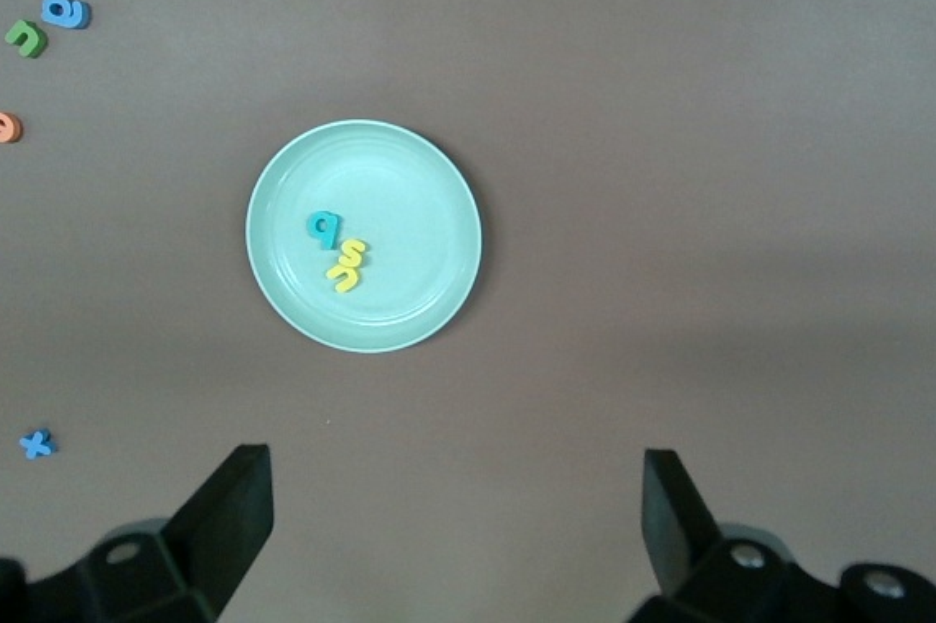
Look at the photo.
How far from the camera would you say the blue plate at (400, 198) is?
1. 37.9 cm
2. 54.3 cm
2.
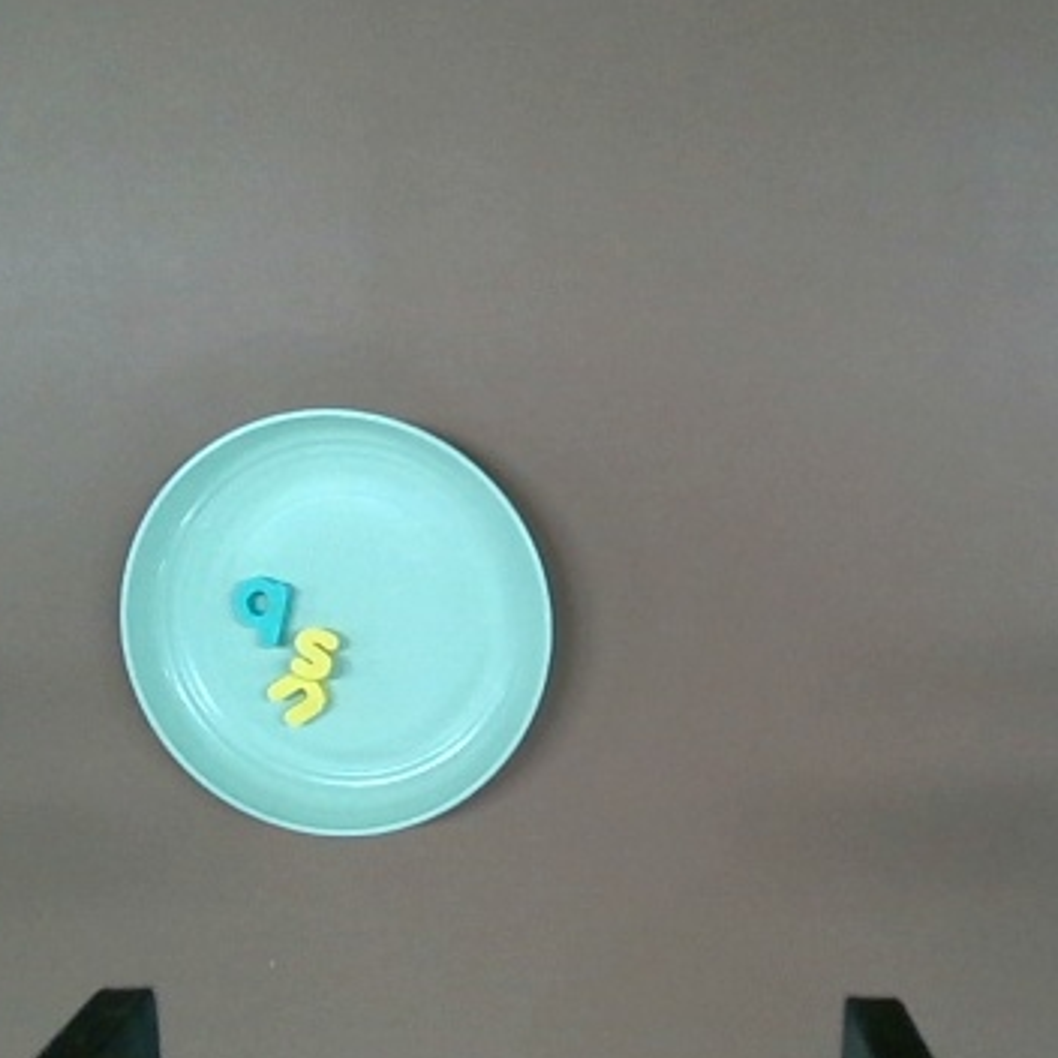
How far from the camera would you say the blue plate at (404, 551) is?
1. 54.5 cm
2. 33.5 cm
1.
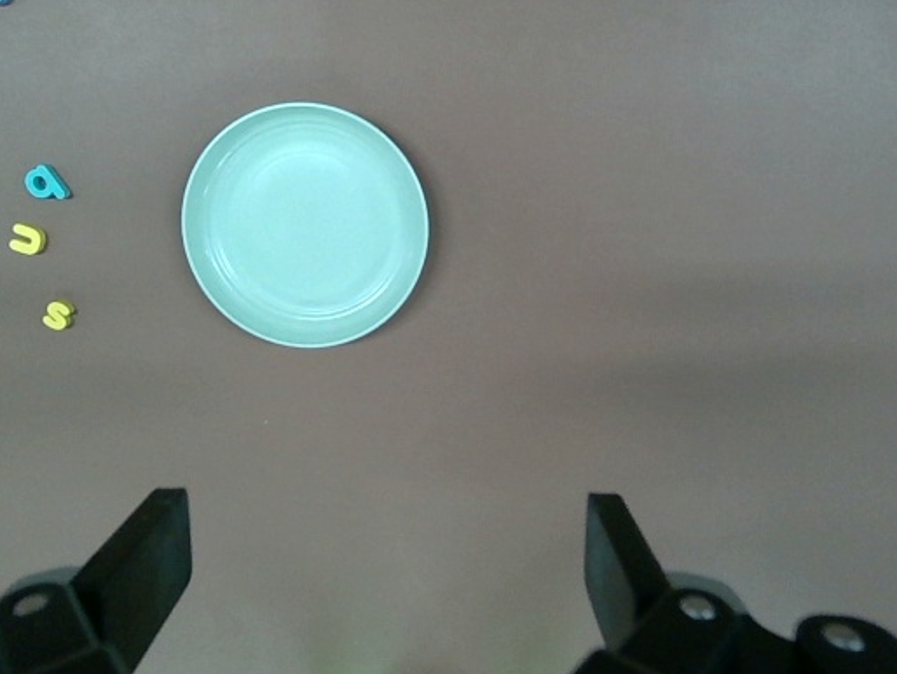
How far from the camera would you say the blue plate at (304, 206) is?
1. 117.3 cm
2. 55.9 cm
2.
